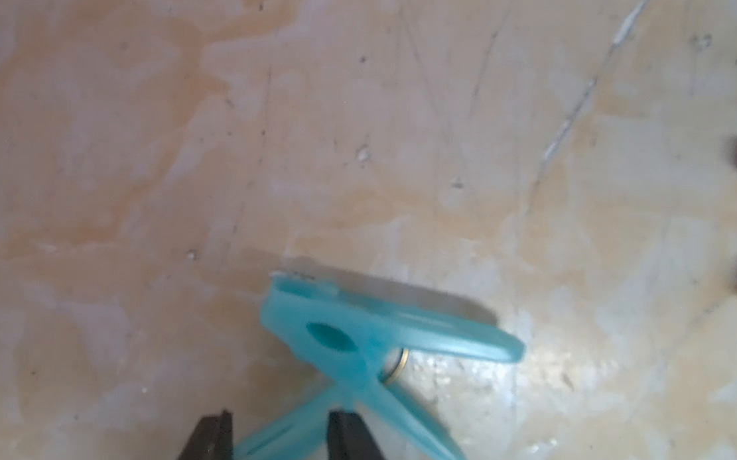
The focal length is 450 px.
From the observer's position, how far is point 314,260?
0.106 m

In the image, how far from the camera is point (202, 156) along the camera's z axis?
9.7 centimetres

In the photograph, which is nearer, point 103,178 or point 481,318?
point 103,178

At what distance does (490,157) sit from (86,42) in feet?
0.314

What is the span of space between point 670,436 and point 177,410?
11.7cm

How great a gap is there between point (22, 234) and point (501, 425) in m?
0.122

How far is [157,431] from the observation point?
10.6cm

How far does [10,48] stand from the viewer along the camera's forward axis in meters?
0.085

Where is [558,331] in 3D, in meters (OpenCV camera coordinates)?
(0.042, 0.021, 0.118)

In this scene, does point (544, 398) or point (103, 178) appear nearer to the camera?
point (103, 178)

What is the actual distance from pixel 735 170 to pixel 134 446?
0.152 meters

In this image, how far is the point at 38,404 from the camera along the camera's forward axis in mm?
100

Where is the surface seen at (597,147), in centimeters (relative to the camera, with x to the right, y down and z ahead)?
(5.0, -1.8, 11.2)

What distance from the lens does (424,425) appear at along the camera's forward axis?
0.113 metres

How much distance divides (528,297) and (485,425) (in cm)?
3.1

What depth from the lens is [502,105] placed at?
0.351 ft

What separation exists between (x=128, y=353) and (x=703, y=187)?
0.450ft

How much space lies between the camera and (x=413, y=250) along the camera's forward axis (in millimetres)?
109

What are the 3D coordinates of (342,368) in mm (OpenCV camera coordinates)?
(-6, 28, 101)

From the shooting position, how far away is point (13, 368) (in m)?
0.098
